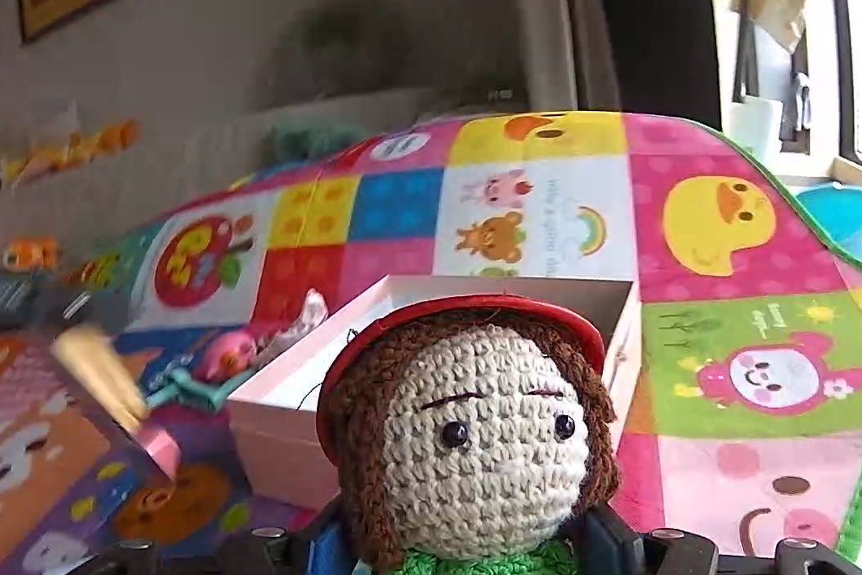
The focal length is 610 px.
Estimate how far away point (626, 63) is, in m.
1.003
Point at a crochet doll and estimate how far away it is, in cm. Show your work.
Position in the image: (463, 419)
Opposite edges: (341, 490), (612, 495)
Size in pixels = sqrt((612 - 341)^2 + (495 - 490)^2) = 271 px
Physical size ≈ 5.4 cm
Depth = focal length * physical size / size in pixels = 610 * 5.4 / 271 = 12.2 cm
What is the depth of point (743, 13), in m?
1.255
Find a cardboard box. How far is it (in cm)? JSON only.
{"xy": [275, 408], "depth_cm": 30.6}
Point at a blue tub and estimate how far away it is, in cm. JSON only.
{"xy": [851, 214], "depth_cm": 105.2}
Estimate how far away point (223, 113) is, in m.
1.494
